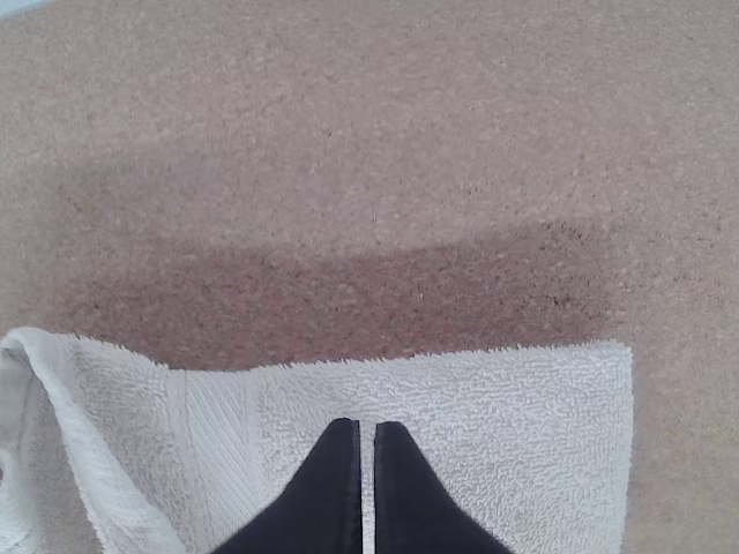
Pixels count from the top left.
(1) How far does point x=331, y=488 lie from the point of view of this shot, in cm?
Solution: 6.8 centimetres.
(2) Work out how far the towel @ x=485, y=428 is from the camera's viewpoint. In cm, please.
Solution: 19.1 centimetres.
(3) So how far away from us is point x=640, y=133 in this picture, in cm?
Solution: 20.8 centimetres.
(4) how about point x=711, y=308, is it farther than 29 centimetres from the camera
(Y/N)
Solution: N.
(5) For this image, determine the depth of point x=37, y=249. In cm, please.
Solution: 19.6 centimetres.
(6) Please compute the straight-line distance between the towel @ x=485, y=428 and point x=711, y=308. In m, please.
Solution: 0.105 metres.
